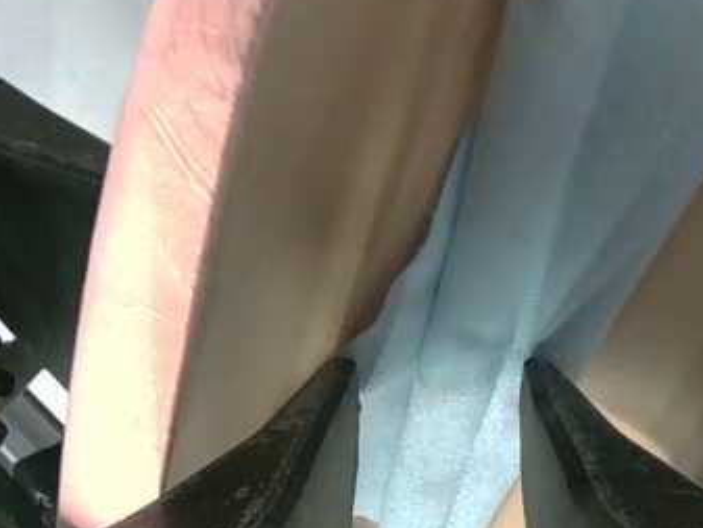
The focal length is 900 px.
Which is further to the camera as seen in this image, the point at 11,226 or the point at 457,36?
the point at 11,226

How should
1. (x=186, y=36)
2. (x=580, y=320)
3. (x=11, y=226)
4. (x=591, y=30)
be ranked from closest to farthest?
(x=186, y=36)
(x=591, y=30)
(x=580, y=320)
(x=11, y=226)

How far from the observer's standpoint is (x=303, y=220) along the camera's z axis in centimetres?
11.4

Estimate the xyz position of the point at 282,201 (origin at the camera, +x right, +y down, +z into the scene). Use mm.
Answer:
(-8, -7, 108)

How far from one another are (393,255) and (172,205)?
49 mm

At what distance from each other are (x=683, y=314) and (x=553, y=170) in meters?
0.032

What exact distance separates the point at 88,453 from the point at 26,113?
0.074 meters

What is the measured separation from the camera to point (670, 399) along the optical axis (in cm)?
13.9

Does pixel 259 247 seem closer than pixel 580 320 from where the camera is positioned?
Yes

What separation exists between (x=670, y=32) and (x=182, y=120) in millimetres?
62

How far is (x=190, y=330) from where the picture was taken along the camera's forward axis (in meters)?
0.100

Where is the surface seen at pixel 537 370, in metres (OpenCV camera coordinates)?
(0.028, 0.016, 0.131)

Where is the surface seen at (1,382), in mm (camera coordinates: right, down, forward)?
(-70, 24, 189)

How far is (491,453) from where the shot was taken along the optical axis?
0.154 metres

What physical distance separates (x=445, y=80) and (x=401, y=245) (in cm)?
2.8

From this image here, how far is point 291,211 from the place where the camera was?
111mm

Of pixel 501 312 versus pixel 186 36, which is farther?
pixel 501 312

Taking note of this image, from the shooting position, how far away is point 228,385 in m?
0.115

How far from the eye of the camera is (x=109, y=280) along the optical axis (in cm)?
10.1

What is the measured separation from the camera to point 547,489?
0.300ft

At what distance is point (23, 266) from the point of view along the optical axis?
0.171 metres

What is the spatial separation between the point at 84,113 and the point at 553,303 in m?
0.150

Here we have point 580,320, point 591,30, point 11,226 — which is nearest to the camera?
point 591,30
